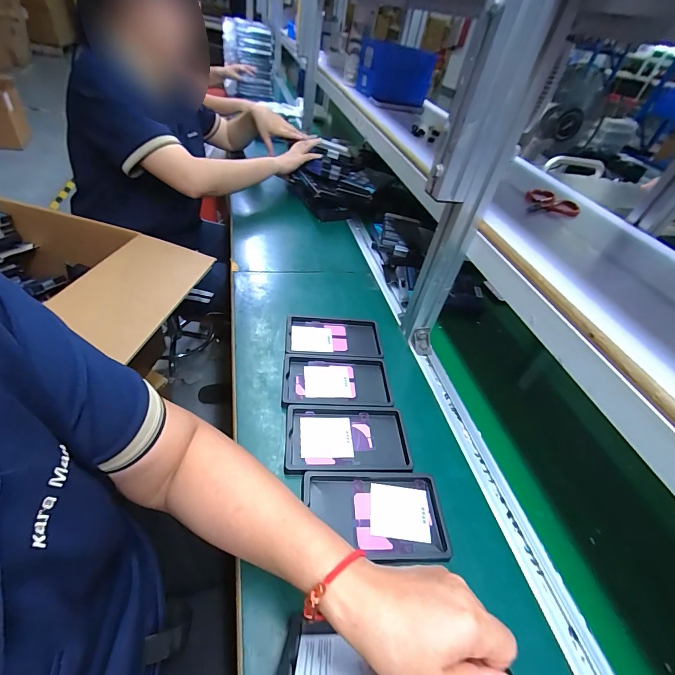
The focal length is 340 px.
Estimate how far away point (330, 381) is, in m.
0.515
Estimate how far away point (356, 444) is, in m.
0.447
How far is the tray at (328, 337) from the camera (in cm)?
58.8
